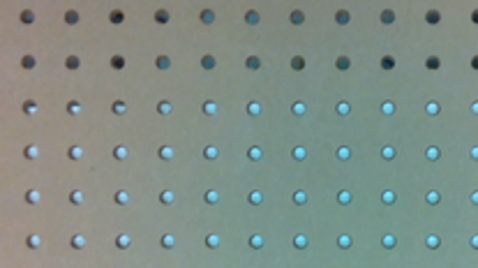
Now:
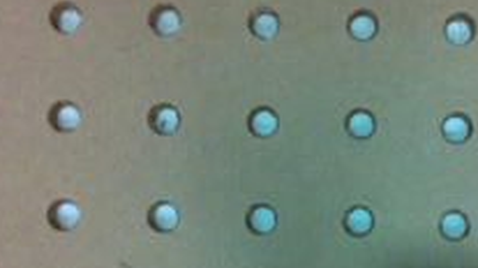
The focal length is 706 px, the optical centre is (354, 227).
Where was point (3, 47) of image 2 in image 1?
out of view
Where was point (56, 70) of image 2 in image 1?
out of view
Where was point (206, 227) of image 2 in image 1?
out of view
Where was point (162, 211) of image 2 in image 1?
out of view
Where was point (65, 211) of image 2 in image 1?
out of view
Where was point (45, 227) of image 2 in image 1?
out of view
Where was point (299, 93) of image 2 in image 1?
out of view
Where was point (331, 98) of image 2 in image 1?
out of view
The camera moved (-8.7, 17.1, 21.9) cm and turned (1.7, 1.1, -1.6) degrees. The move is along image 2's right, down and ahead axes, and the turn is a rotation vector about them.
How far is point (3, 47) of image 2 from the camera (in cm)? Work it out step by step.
In image 1: out of view, so can't triangulate
Depth by eye ≈ 17.8 cm
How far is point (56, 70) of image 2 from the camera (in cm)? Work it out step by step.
In image 1: out of view, so can't triangulate
Depth by eye ≈ 17.8 cm
